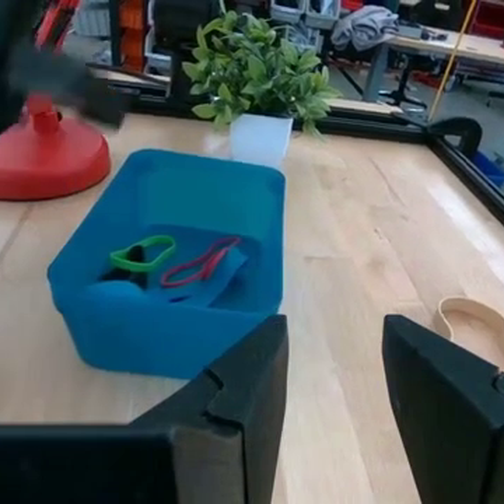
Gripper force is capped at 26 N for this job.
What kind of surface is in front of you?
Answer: It is a light wooden tabletop.
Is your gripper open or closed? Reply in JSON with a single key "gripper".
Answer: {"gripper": "open"}
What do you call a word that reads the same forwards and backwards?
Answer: It is called a palindrome.
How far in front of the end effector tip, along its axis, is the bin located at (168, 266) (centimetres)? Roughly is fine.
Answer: 23 cm.
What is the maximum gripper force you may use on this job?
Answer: 26 N
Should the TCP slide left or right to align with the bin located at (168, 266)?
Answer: Left.
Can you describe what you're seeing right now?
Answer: I see a blue bin holding a few items, including ones with green and red loops, on a wooden table with a leafy plant in a white pot behind it, a red round base to the left, and a tan curved object to the right.
